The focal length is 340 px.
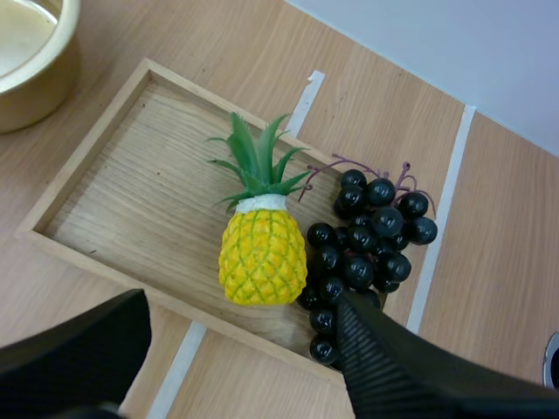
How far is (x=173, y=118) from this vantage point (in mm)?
273

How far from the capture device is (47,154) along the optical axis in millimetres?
252

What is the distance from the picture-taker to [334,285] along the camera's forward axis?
0.229m

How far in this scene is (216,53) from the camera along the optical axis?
30.7 cm

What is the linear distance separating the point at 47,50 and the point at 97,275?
5.80 inches

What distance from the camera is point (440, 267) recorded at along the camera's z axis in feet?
1.014

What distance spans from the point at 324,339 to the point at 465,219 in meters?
0.195

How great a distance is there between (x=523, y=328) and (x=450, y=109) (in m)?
0.229

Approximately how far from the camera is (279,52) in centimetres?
32.3

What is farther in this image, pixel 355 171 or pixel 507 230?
pixel 507 230

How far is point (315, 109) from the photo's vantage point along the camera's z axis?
12.52 inches

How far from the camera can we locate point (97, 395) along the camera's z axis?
0.085 m

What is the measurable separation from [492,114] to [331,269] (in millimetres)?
275

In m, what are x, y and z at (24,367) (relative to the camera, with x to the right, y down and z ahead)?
(-0.048, 0.029, 0.063)

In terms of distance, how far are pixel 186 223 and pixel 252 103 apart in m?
0.126

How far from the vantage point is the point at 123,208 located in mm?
248

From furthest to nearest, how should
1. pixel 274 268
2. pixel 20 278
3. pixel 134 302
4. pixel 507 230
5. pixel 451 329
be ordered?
pixel 507 230, pixel 451 329, pixel 20 278, pixel 274 268, pixel 134 302

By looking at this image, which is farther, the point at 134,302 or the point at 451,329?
the point at 451,329

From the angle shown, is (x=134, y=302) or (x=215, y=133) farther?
(x=215, y=133)

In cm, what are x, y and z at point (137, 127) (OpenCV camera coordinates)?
(-11.3, -6.8, 26.5)

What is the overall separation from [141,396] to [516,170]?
0.409 meters

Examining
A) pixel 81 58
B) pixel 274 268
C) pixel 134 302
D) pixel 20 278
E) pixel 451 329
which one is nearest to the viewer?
pixel 134 302

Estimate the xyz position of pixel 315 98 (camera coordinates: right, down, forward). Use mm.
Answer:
(32, -109, 321)
